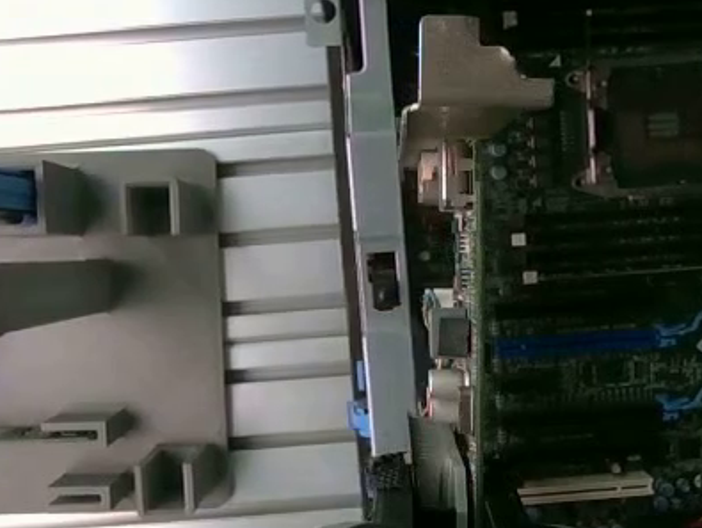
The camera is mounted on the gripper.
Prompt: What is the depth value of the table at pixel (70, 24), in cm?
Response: Somewhere near 41.4cm.

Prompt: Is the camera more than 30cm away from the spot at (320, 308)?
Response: yes

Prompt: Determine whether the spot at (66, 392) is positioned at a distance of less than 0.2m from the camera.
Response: no

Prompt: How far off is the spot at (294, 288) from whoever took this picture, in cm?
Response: Approximately 41.0cm.

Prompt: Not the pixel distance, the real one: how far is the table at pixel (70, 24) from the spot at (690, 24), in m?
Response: They're about 0.348m apart.

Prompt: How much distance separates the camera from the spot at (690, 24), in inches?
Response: 14.5in, roughly.

